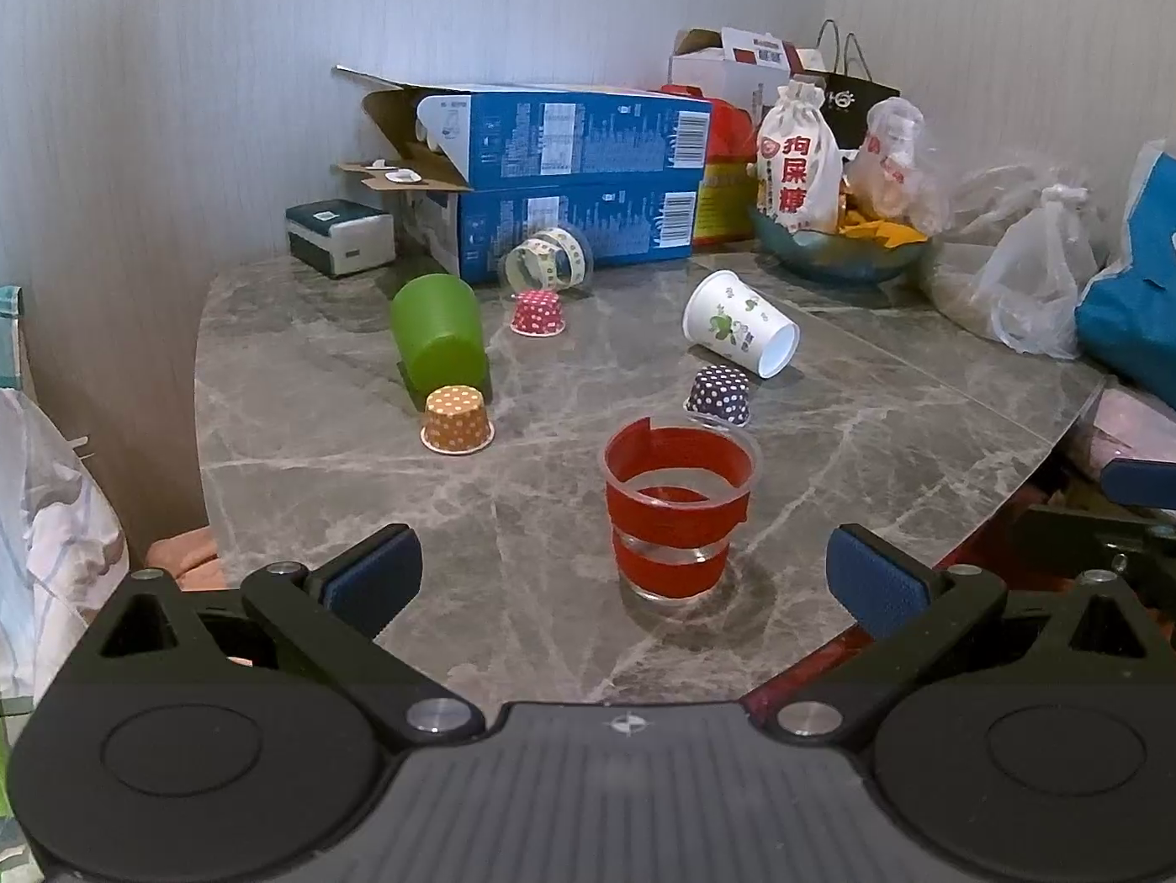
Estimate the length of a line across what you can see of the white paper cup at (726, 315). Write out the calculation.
Actual size ≈ 9.8 cm
Edges: (689, 297), (795, 350)
Size in the image = √((795 - 689)² + (350 - 297)²) = 119 px
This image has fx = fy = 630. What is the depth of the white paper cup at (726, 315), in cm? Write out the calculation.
Depth = focal length · actual size / size in the image = 630 · 9.8 / 119 = 51.9 cm
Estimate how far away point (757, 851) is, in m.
0.041
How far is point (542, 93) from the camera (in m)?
0.576
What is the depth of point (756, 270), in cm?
75.4
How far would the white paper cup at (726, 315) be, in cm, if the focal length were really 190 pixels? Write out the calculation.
Depth = focal length · actual size / size in the image = 190 · 9.8 / 119 = 15.6 cm
